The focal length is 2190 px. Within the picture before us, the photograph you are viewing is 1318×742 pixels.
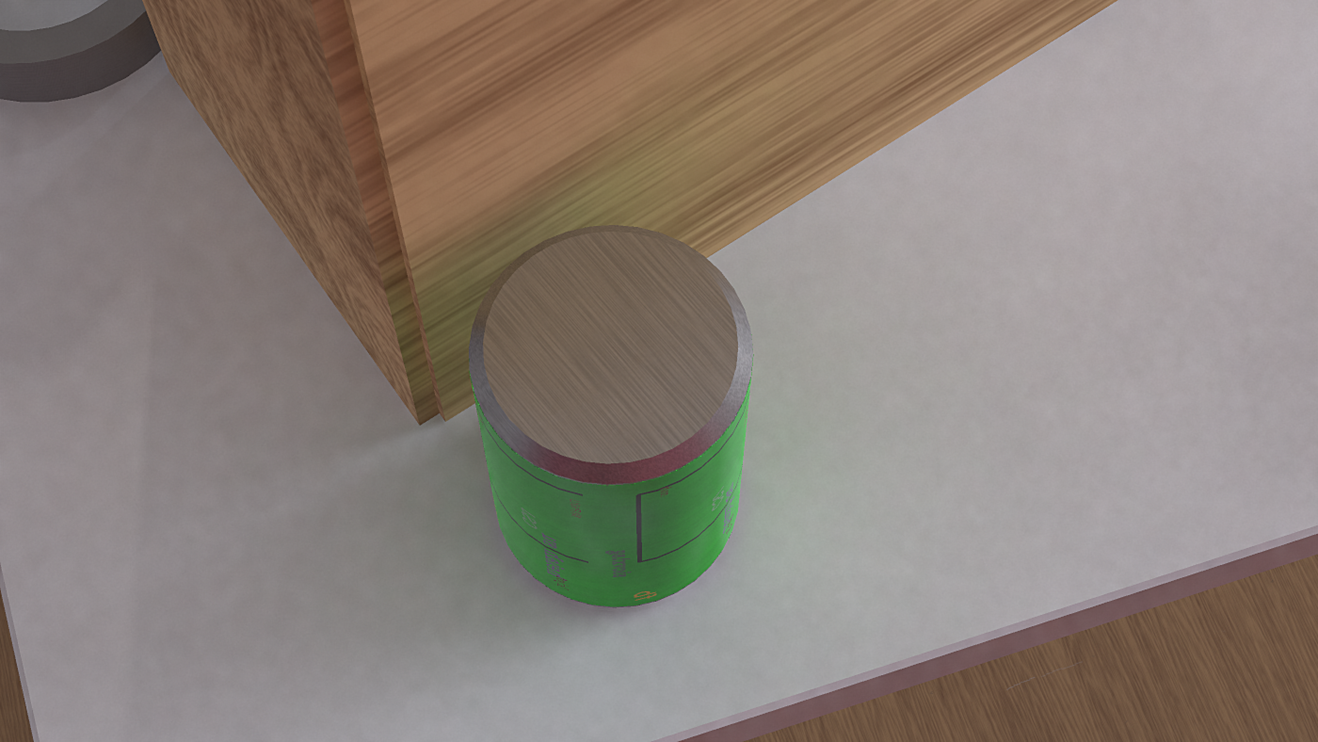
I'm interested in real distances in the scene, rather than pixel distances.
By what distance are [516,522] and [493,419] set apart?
0.207 feet

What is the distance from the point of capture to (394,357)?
0.64 metres

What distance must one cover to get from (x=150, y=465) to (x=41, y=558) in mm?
42

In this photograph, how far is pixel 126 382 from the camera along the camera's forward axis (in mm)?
682

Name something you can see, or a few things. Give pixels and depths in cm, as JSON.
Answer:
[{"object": "can", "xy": [613, 411], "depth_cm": 55.9}]

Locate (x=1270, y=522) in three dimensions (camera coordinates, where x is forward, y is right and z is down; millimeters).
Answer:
(664, 185, 46)

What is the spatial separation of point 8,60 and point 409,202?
0.22 meters

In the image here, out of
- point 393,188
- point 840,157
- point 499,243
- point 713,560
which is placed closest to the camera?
point 393,188

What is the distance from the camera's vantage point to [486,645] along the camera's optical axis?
64.8 centimetres

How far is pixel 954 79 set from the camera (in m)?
0.71

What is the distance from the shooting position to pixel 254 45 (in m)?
0.55

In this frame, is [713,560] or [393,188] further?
[713,560]

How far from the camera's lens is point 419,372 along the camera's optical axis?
645 mm

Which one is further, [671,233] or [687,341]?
[671,233]

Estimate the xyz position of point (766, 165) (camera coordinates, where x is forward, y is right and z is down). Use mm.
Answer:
(670, 33, -63)

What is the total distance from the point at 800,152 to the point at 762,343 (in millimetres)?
61

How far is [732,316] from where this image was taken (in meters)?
0.57

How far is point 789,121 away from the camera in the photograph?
65.4cm
